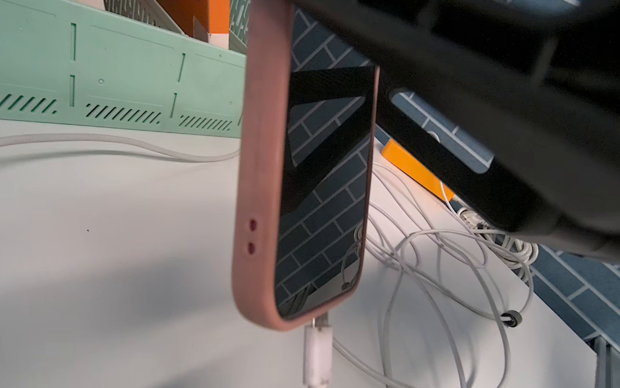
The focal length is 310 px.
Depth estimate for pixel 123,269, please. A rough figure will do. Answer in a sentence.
The camera is 0.19 meters from pixel 123,269.
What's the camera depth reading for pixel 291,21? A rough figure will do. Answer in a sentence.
It's about 0.06 meters away.
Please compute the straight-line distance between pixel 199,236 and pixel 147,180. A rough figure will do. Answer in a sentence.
I get 0.06 meters.
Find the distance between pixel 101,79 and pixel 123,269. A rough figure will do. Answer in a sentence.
It's about 0.15 meters.
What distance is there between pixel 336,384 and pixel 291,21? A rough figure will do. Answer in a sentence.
They're about 0.20 meters apart.
